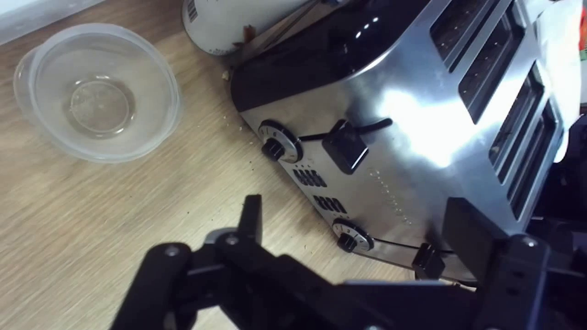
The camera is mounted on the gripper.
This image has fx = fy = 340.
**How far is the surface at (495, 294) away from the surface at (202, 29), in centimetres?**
28.9 centimetres

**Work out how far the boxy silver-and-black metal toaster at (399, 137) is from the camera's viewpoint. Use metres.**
0.225 metres

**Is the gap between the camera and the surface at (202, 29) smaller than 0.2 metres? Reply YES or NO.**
NO

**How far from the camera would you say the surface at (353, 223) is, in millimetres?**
350 millimetres

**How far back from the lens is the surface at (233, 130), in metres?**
0.341 metres

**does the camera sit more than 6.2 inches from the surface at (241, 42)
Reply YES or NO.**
YES

